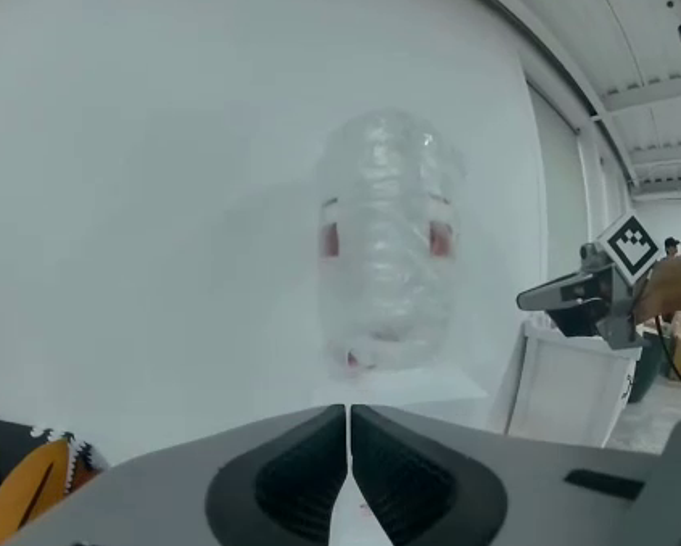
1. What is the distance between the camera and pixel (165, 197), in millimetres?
Approximately 440mm.
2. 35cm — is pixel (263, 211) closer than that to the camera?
No.
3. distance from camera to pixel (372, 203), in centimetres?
Approximately 35.6cm.
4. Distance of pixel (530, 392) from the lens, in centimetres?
Approximately 87.9cm.
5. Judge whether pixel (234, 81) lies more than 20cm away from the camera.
Yes.
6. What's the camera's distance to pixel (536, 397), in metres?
Approximately 0.849m.
